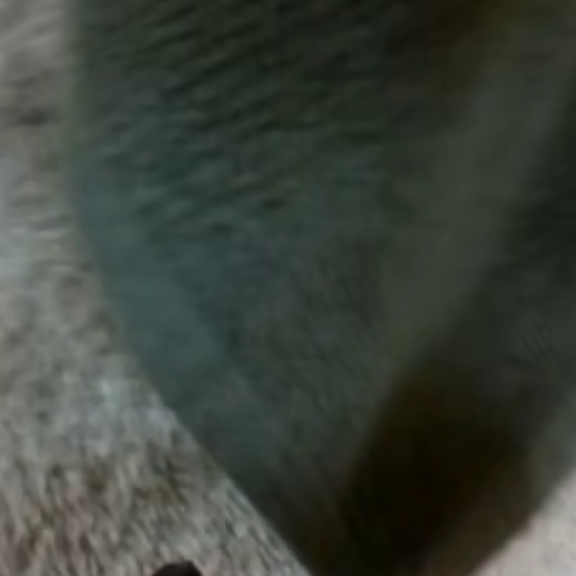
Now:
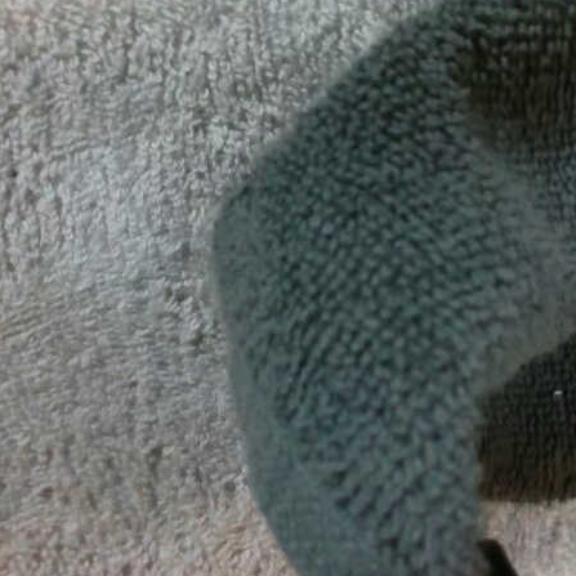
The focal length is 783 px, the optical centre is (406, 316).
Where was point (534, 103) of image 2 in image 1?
out of view
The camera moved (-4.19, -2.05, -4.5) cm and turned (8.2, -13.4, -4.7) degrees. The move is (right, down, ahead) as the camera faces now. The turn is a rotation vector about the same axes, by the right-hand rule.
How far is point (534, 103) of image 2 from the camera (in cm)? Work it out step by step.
Match in image 1: out of view, so can't triangulate
Depth by eye ~ 11.3 cm
